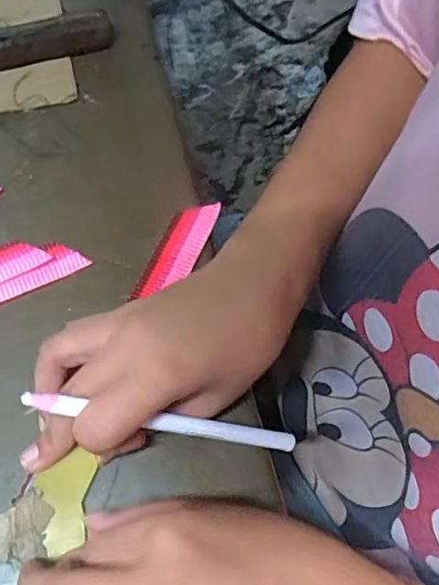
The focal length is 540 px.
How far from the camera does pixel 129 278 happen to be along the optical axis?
313 millimetres

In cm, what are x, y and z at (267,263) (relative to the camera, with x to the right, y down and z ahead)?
(2.2, -1.3, 26.6)

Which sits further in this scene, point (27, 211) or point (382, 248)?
point (27, 211)

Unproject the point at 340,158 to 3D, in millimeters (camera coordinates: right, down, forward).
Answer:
(65, -73, 310)

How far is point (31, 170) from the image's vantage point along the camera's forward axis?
341mm

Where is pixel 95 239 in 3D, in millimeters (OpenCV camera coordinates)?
(-76, -31, 324)

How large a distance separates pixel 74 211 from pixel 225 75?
31.5 centimetres

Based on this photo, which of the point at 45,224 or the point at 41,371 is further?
the point at 45,224

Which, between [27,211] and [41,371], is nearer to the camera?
[41,371]

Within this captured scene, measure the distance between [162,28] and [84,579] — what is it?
0.503 metres

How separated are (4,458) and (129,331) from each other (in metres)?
0.099

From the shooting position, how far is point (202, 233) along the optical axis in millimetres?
326

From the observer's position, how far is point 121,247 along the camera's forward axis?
0.323 m

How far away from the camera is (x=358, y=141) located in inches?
12.30

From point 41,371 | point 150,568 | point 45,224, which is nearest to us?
point 150,568

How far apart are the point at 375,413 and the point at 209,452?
0.098m

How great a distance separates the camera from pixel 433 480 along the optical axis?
0.257 metres

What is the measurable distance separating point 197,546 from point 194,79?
0.497m

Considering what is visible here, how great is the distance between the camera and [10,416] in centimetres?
27.0

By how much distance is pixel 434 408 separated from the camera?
0.249 metres

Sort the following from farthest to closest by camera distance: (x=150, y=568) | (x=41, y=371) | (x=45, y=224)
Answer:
(x=45, y=224), (x=41, y=371), (x=150, y=568)

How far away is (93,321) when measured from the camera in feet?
0.828

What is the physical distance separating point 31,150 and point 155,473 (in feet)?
0.717
